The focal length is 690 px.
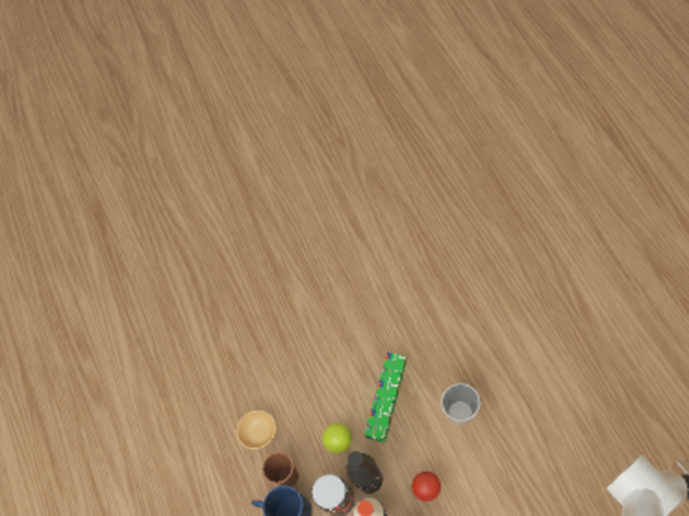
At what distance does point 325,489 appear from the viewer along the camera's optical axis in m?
1.337

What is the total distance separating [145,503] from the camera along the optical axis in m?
1.514

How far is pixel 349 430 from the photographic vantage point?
1.486 metres

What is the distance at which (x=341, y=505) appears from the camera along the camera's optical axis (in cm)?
133.8

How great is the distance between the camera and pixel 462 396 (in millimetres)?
1488

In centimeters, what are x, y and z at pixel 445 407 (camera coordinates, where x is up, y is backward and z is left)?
(-32.4, -146.1, -21.9)

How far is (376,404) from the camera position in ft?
4.919

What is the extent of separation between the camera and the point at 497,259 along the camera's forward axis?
5.464 feet

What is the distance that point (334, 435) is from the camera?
146.2cm

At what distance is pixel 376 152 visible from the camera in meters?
1.862

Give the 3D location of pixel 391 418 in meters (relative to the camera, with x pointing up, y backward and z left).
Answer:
(-0.360, -1.517, -0.106)

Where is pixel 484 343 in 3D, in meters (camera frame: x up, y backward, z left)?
(-0.197, -1.571, -0.325)
